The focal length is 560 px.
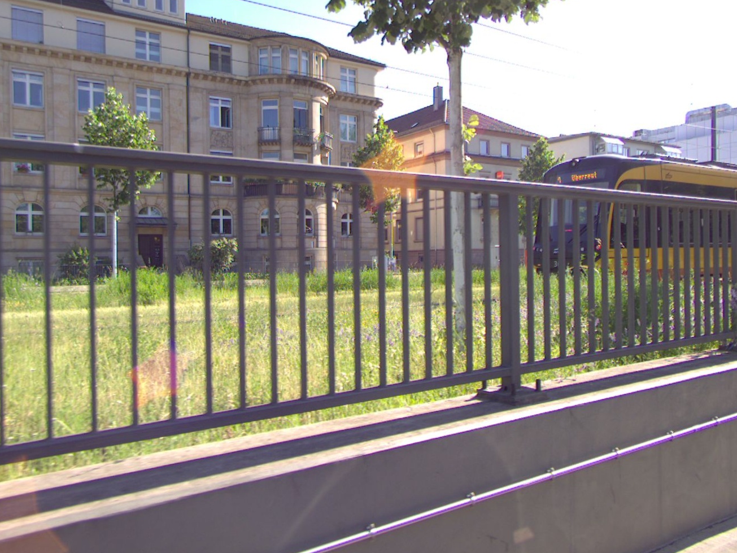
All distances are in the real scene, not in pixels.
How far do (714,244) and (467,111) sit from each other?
1.94m

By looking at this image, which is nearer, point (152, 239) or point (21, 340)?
point (152, 239)

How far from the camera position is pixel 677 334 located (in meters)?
3.85

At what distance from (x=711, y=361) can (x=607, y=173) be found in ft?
35.9

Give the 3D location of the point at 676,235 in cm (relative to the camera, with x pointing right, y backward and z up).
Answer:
(193, -378, 26)

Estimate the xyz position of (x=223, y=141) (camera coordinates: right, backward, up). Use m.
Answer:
(-10.20, -37.95, 9.10)

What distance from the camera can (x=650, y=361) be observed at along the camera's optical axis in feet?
12.2

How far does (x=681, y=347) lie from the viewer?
4.29 metres

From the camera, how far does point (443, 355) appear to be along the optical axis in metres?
4.48

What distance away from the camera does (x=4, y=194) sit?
1178 inches

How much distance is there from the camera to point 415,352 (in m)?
4.68

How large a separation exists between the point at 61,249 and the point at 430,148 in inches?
1292

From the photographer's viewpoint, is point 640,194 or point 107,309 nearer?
point 640,194

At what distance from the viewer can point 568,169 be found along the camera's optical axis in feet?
46.2

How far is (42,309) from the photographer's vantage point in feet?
32.3

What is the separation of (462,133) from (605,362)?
2.01 meters

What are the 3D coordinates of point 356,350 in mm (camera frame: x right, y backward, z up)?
(-129, -5186, -657)

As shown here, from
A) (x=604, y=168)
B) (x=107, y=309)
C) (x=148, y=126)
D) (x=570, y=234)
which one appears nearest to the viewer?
(x=570, y=234)

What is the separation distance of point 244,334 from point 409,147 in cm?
4939

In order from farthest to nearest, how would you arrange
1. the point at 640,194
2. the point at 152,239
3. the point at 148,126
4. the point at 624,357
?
the point at 148,126 → the point at 624,357 → the point at 640,194 → the point at 152,239

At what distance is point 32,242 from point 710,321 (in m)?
4.33

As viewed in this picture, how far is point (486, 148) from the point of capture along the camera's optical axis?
5331 centimetres

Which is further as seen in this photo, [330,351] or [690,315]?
[330,351]
